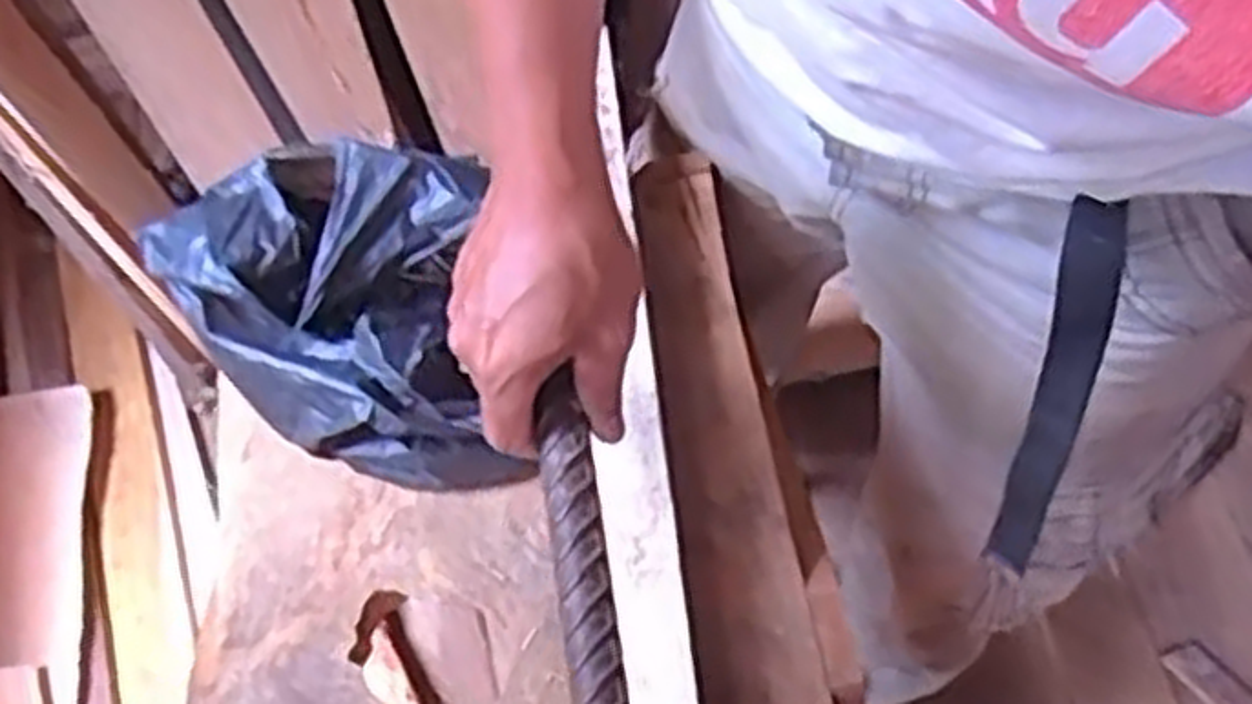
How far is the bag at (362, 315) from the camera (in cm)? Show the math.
Endpoints: (140, 233), (537, 473)
True span ≈ 24.6 cm
Span in pixels = √((537 - 140)² + (473 - 233)²) = 464 px
Focal length ≈ 1310 px
Distance from the camera = focal length · true span / span in pixels = 1310 · 24.6 / 464 = 69.5 cm
